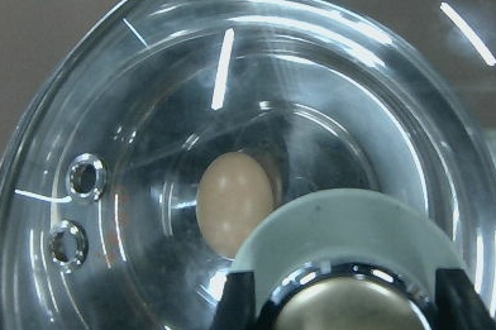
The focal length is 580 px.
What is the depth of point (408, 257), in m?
0.153
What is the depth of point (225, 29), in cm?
23.5
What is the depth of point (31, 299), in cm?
20.8
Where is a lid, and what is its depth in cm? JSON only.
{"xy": [408, 62], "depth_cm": 24.9}
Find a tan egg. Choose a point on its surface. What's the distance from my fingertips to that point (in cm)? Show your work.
Where the fingertips would meet: at (344, 306), depth ≈ 16.0 cm
Tan egg: at (234, 199), depth ≈ 27.8 cm
Forward = object depth - fingertip depth = 27.8 - 16.0 = 11.8 cm
Right of the fingertips ≈ -4.4 cm
Down from the fingertips ≈ -0.7 cm
Straight-line distance = √(forward² + right² + down²) = √(11.8² + (-4.4)² + (-0.7)²) = 12.6 cm
